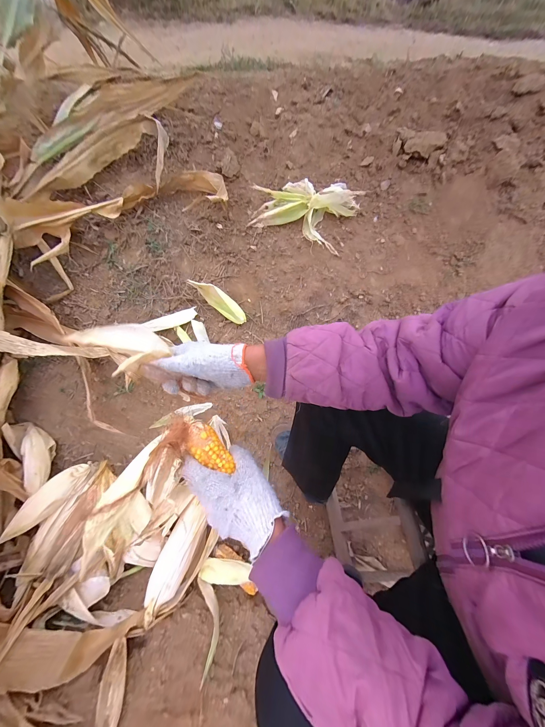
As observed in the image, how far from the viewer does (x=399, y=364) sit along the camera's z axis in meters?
0.299

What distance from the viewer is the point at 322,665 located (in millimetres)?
194

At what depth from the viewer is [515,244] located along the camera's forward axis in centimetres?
73.8

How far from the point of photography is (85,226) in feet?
2.576

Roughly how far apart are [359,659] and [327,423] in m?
0.260

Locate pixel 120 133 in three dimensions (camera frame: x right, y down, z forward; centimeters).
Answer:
(-43.6, -66.3, 71.7)

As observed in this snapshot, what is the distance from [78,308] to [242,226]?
1.819 ft

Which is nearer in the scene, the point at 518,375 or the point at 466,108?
the point at 518,375

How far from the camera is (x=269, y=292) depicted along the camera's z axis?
0.758m

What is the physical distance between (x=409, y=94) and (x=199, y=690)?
5.103 ft

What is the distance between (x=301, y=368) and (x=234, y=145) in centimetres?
86.7

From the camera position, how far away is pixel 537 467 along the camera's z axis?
15.7 cm

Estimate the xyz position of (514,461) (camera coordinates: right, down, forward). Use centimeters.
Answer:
(17.2, 7.0, 17.8)

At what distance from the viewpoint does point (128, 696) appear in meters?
0.434

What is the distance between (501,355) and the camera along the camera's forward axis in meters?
0.197

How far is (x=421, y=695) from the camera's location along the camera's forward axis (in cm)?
18.8

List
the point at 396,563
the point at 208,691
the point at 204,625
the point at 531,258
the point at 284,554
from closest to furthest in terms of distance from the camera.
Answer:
1. the point at 284,554
2. the point at 208,691
3. the point at 204,625
4. the point at 396,563
5. the point at 531,258

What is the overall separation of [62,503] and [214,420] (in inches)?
15.80

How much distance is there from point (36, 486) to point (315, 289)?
893 millimetres

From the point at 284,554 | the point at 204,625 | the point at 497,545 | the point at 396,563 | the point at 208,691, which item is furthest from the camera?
the point at 396,563

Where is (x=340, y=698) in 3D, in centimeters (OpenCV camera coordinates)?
(5.0, 24.6, 18.3)

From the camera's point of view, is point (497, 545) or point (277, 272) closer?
point (497, 545)

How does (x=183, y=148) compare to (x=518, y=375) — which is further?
(x=183, y=148)
